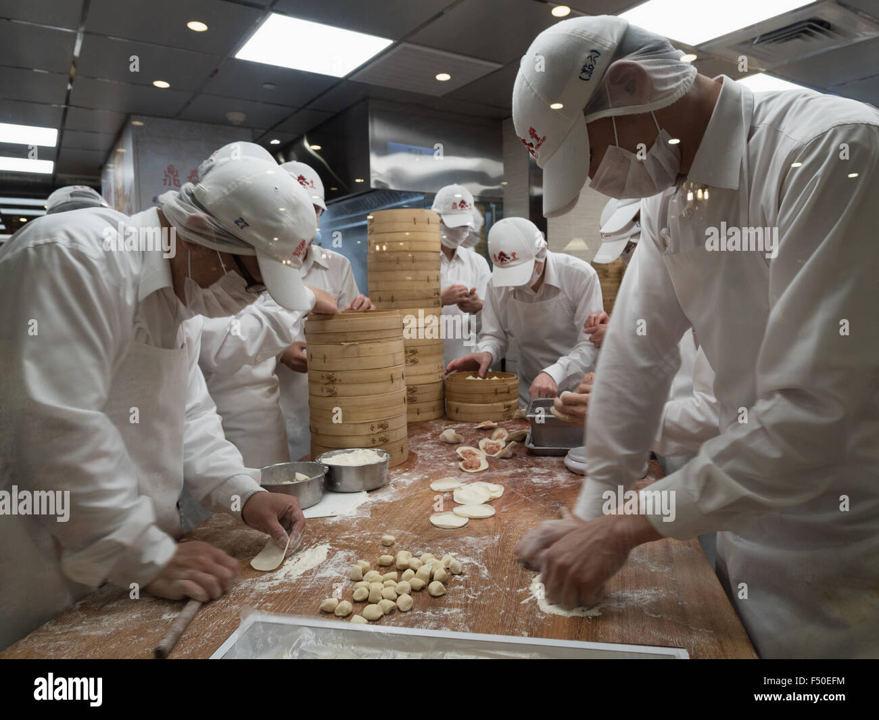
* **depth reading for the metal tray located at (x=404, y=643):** 80 cm
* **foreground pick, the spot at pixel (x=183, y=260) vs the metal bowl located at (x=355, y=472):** The spot at pixel (x=183, y=260)
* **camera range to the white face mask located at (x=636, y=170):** 95 cm
